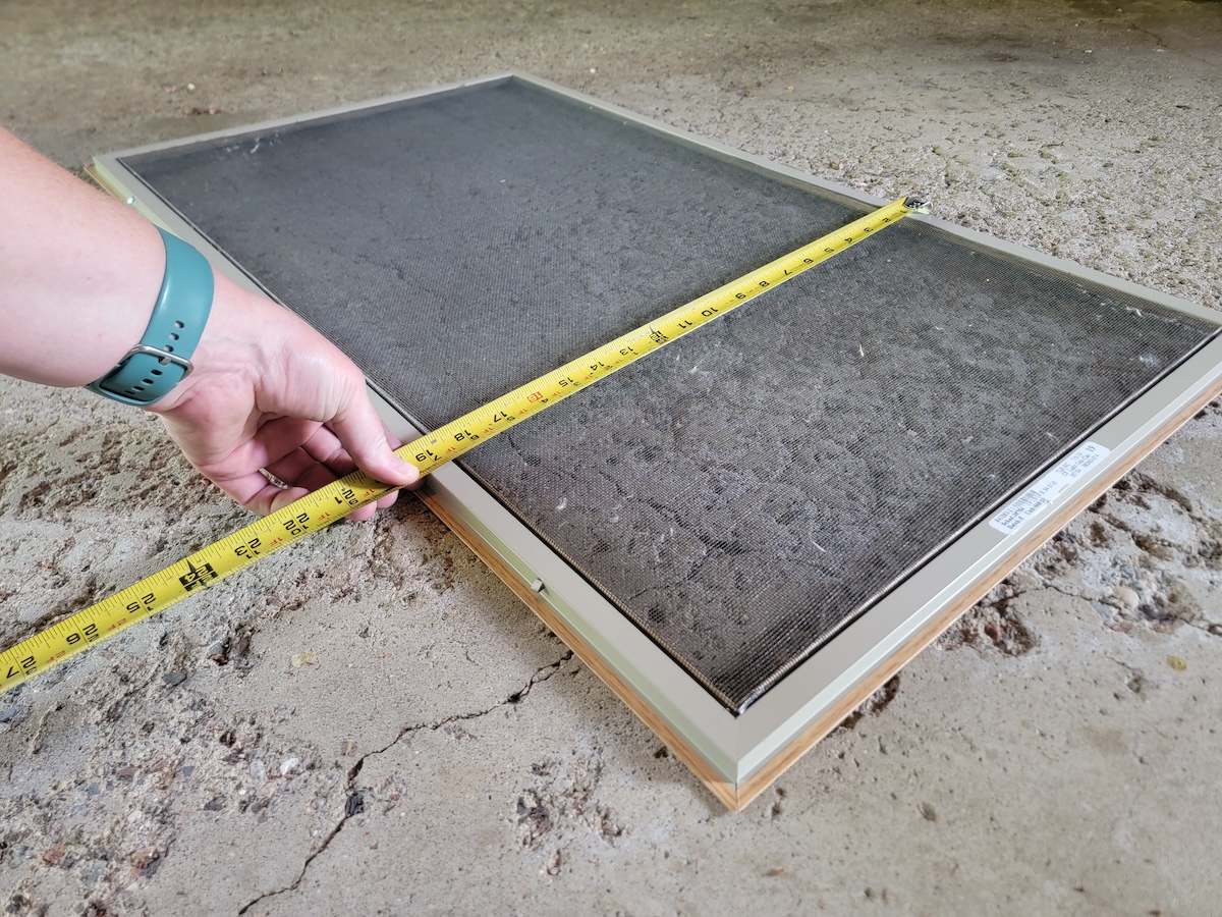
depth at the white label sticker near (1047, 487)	49.7 centimetres
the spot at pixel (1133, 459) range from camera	52.2 centimetres
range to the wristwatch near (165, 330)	40.3 centimetres
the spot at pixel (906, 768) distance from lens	42.8 centimetres
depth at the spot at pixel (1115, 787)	41.8 centimetres
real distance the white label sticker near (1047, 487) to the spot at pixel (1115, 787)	13.6 centimetres
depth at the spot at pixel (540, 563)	47.9 centimetres
